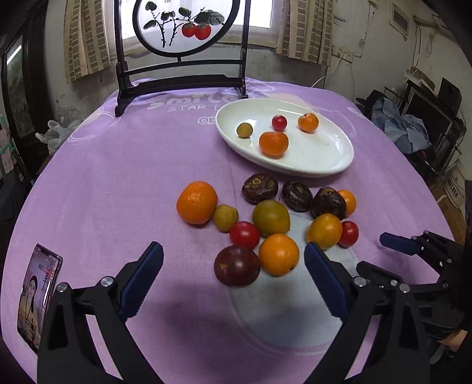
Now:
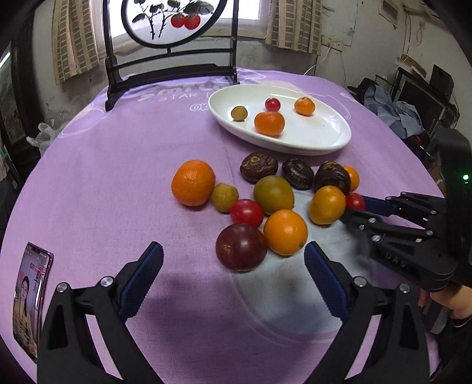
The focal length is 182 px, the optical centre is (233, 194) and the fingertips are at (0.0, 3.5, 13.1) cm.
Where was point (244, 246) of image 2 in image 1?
[239, 267]
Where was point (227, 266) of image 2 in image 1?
[223, 282]
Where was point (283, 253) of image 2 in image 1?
[274, 273]
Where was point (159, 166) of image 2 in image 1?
[166, 180]
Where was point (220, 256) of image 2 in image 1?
[217, 274]
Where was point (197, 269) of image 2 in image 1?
[196, 282]
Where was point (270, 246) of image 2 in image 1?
[264, 267]
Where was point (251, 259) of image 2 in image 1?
[245, 278]
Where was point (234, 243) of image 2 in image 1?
[230, 263]
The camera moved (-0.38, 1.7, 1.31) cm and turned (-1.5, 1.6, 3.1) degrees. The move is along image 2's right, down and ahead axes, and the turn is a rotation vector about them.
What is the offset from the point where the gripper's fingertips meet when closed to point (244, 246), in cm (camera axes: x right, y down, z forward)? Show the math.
Match in image 1: (239, 267)
Lens distortion: too large to triangulate
Depth by eye: about 12.4 cm
Right of the camera = (x - centre x) * depth / focal length = (244 - 233) * 12.4 / 182 = 0.7 cm
Down from the camera = (y - centre y) * depth / focal length = (246 - 194) * 12.4 / 182 = 3.5 cm
Offset = (right, down, depth) - fingertips = (0.7, 3.5, 12.4) - (0.0, 3.5, 13.1) = (0.7, 0.0, -0.7) cm
Between the fingers? yes
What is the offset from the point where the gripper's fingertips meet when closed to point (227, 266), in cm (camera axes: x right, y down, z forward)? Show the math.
Match in image 1: (223, 282)
Lens distortion: too large to triangulate
Depth by eye: about 12.3 cm
Right of the camera: about -0.4 cm
Down from the camera: about 5.1 cm
Offset = (right, down, depth) - fingertips = (-0.4, 5.1, 12.3) - (0.0, 3.5, 13.1) = (-0.4, 1.6, -0.8) cm
Between the fingers? maybe
